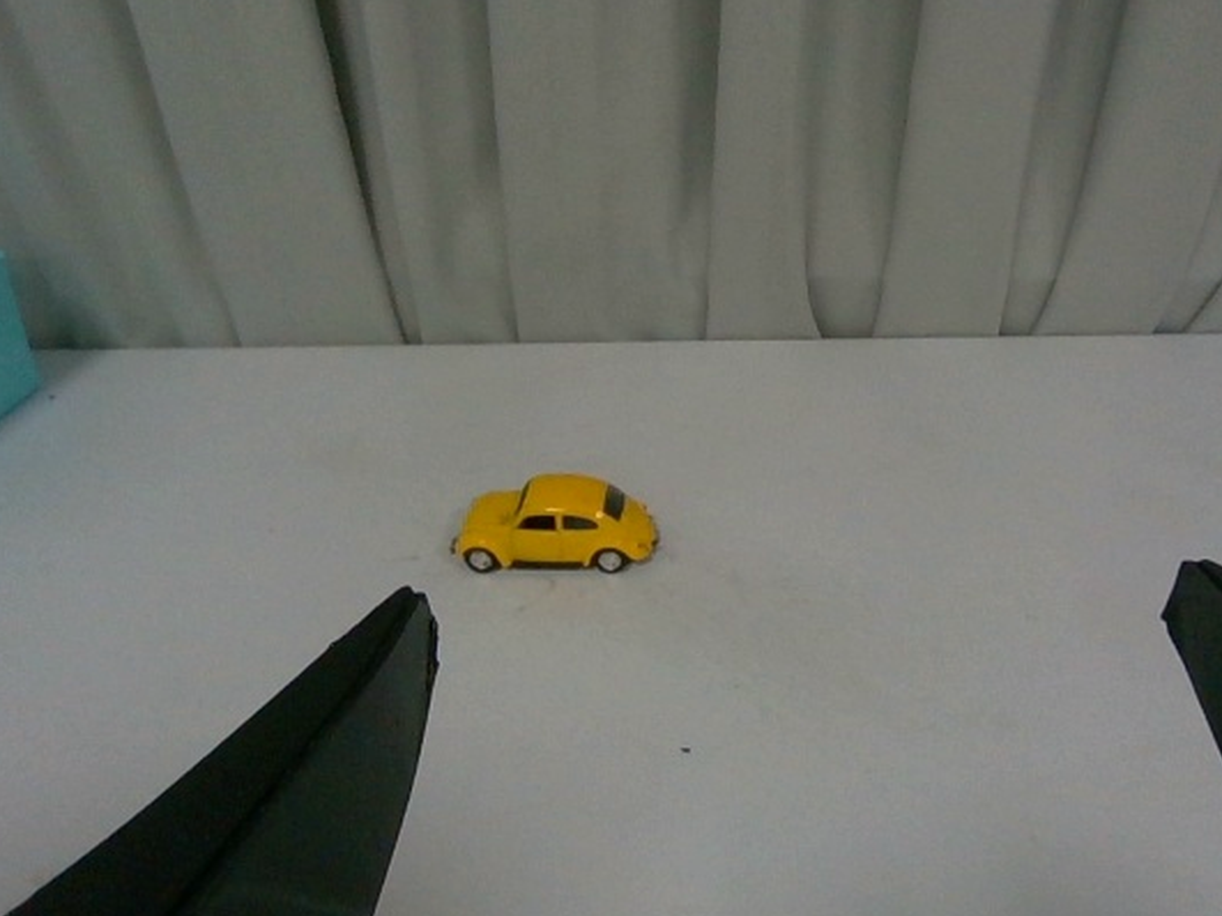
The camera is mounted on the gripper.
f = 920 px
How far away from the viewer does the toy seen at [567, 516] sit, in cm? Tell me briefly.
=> The estimated depth of the toy seen at [567, 516] from the camera is 45.8 centimetres.
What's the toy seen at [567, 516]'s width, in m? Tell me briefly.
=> The span of the toy seen at [567, 516] from edge to edge is 0.046 metres.
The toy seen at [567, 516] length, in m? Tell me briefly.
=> The physical length of the toy seen at [567, 516] comes to roughly 0.098 metres.
